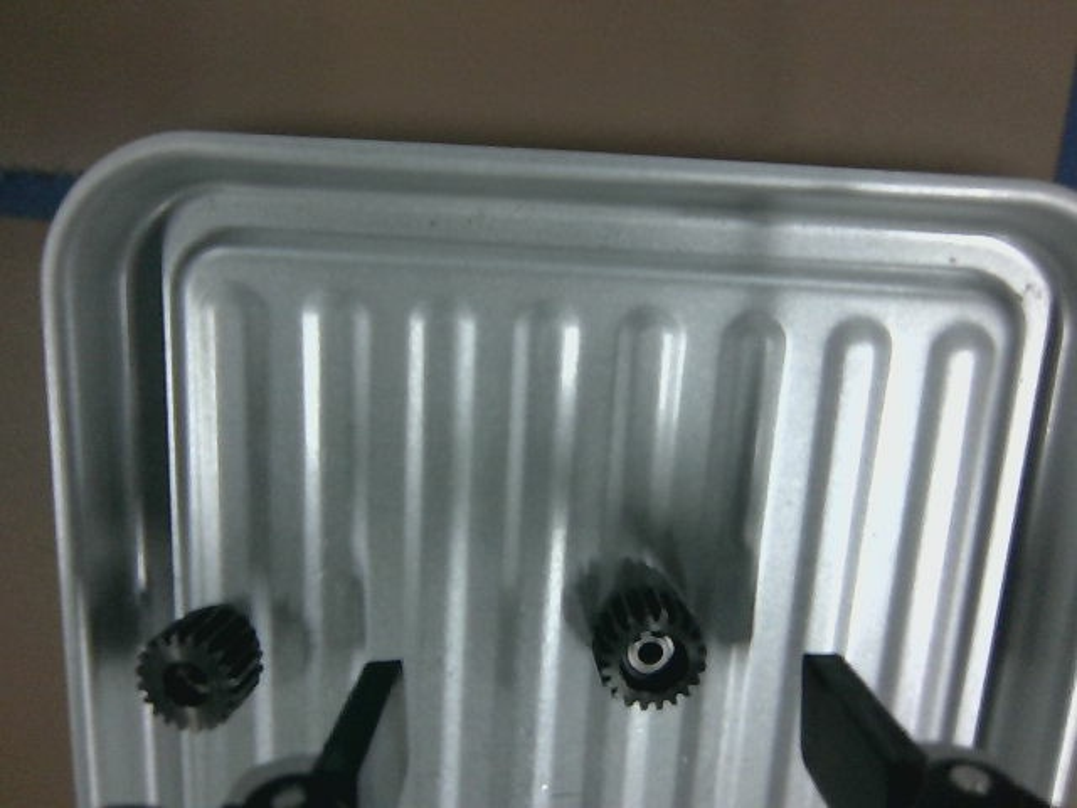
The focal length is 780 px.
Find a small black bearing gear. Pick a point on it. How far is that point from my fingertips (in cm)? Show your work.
Where the fingertips would meet: pixel (599, 685), depth ≈ 16.0 cm
Small black bearing gear: pixel (199, 665), depth ≈ 14.7 cm
Ahead = object depth − fingertip depth = 14.7 − 16.0 = -1.3 cm
Right of the fingertips ≈ -7.6 cm
Down from the fingertips ≈ -0.8 cm
Straight-line distance = √(ahead² + right² + down²) = √((-1.3)² + (-7.6)² + (-0.8)²) = 7.8 cm
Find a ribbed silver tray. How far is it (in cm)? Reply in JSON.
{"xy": [382, 391], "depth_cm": 15.2}
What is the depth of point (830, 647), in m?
0.162
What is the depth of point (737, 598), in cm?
16.0
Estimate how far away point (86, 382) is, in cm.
14.2
